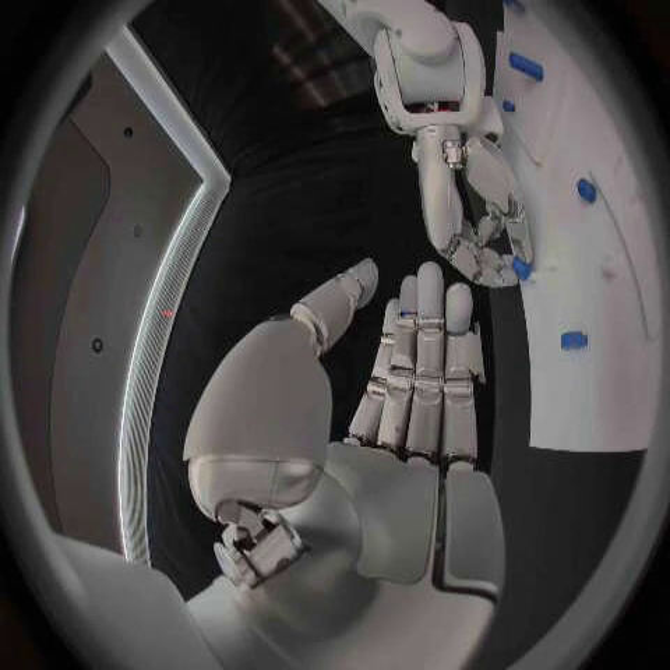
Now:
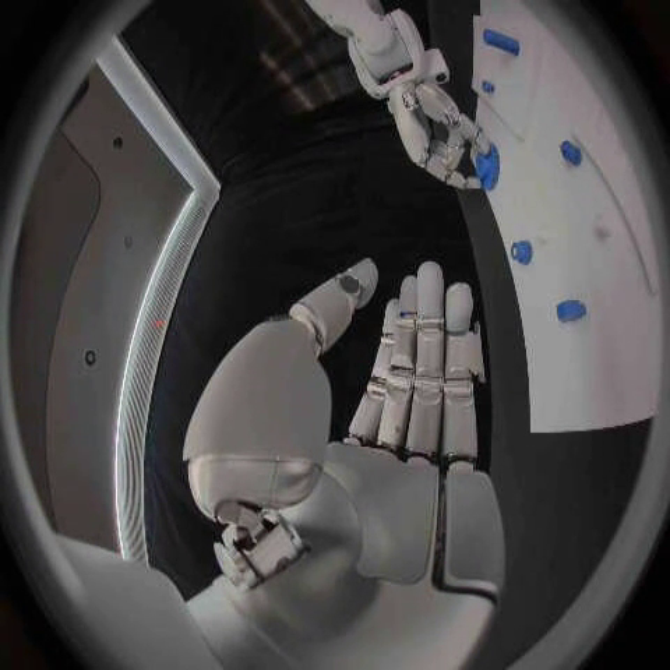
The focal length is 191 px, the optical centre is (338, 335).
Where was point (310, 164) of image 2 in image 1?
[322, 160]
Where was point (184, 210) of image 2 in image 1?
[195, 200]
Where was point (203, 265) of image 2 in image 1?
[211, 257]
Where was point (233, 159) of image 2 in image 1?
[244, 152]
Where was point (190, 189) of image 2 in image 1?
[200, 180]
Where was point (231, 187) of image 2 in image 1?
[241, 180]
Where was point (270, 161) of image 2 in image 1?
[281, 155]
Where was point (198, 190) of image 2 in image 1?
[209, 181]
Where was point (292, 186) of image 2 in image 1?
[303, 182]
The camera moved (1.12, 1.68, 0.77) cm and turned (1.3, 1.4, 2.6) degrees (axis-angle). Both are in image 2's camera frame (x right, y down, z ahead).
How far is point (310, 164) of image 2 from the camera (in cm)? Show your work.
In image 1: (322, 160)
Lens distortion: too large to triangulate
Depth: about 100.1 cm
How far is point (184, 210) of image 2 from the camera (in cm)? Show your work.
In image 1: (195, 200)
Lens distortion: too large to triangulate
Depth: about 106.8 cm
